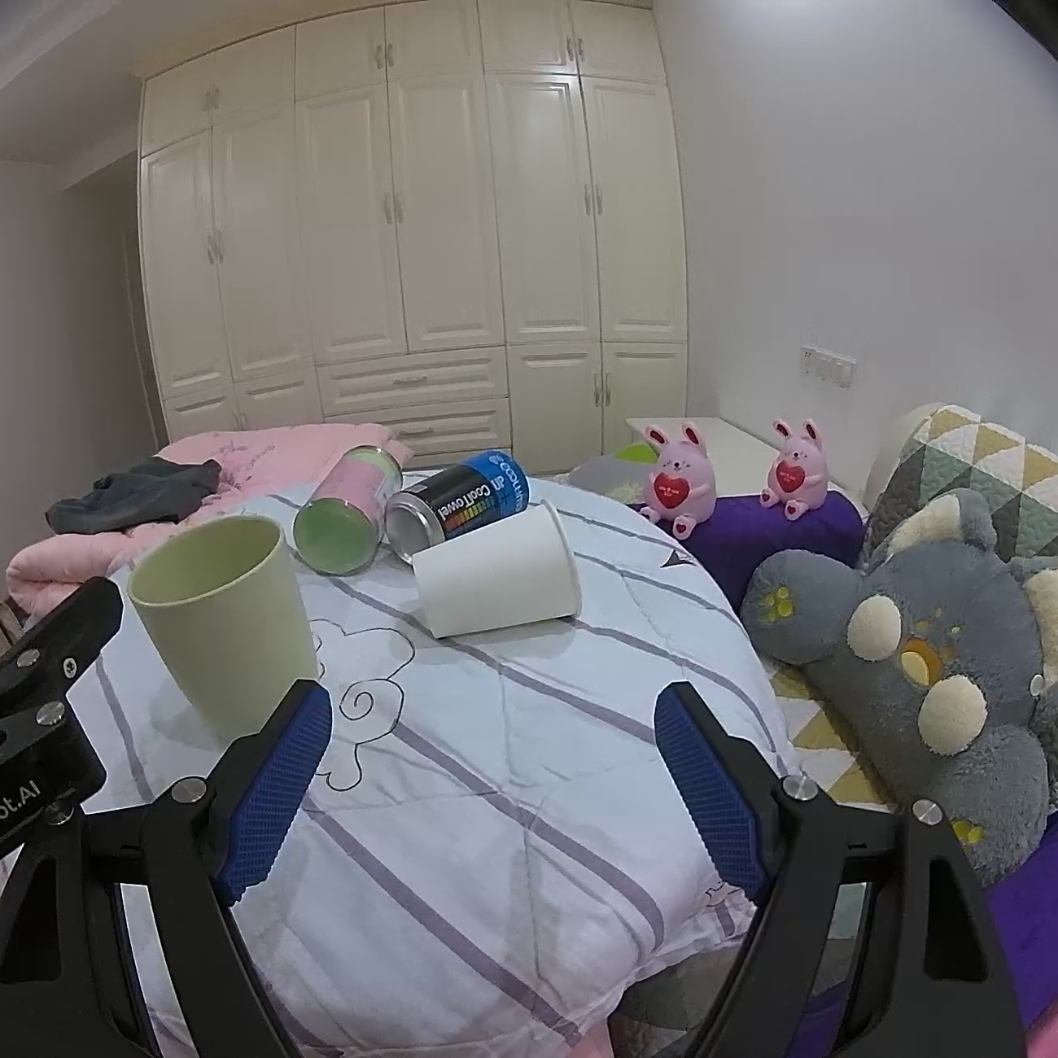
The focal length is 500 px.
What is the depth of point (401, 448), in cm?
168.2
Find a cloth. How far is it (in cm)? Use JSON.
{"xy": [158, 490], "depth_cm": 95.6}
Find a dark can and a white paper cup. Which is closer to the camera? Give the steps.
Dark can: pixel (479, 490), depth ~ 37.7 cm
White paper cup: pixel (501, 574), depth ~ 27.4 cm
Comparison: 27.4 < 37.7
Closer to the camera: white paper cup
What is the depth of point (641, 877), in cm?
15.8
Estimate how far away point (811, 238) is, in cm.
94.7
